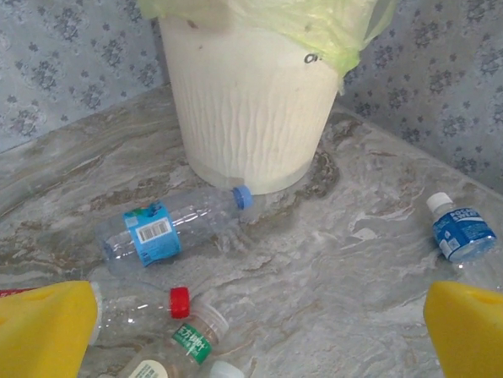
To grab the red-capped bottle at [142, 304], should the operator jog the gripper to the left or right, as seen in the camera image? Left
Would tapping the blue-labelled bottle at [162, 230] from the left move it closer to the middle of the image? Yes
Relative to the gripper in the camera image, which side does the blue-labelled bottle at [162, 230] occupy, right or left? Left
